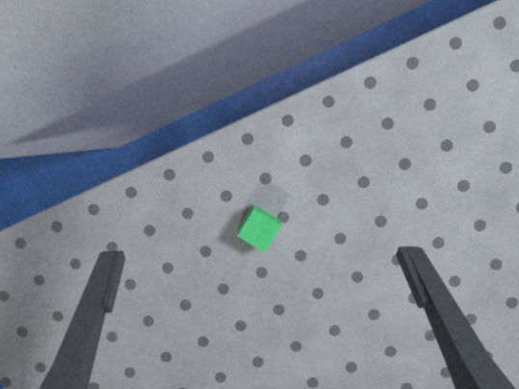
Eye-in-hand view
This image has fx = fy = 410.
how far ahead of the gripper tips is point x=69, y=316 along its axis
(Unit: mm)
~191 mm
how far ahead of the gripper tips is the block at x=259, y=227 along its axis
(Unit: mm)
~216 mm
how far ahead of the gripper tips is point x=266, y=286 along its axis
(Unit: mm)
~202 mm
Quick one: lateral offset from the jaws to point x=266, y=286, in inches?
right 1.3 in
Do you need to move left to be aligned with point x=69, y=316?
yes
